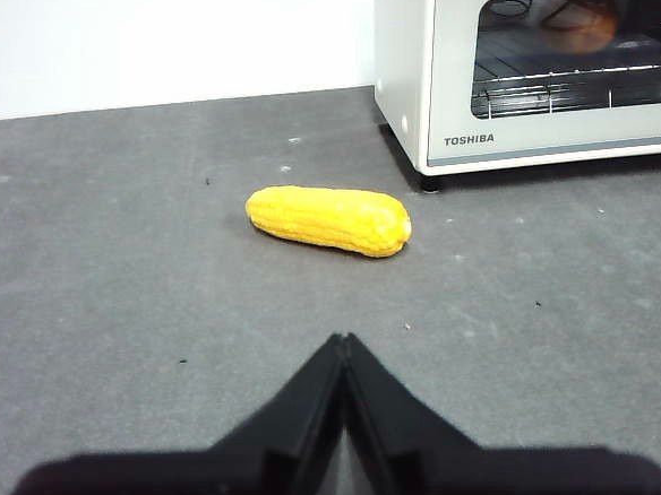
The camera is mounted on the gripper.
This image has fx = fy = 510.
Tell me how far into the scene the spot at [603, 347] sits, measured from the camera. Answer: Estimated at 285 mm.
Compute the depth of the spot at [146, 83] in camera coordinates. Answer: Approximately 697 mm.
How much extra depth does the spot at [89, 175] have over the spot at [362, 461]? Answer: 424 mm.
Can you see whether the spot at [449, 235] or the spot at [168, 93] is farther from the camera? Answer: The spot at [168, 93].
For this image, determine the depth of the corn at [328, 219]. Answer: Around 364 mm.
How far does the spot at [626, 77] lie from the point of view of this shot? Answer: Its depth is about 400 mm.
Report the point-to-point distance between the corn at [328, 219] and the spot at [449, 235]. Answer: It's about 97 mm.
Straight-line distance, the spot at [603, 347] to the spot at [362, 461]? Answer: Around 237 mm, point to point.
